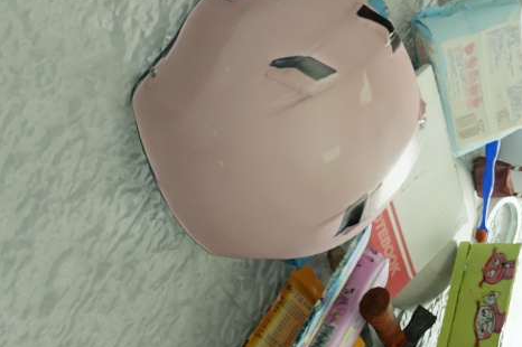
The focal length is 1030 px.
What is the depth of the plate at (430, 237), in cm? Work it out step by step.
Endpoints: (460, 160), (393, 305)
Physical span ≈ 18.3 cm
Apparent span = √((460 − 393)² + (305 − 160)²) = 160 px
Depth = focal length × physical span ÷ apparent span = 1030 × 18.3 ÷ 160 = 117.8 cm
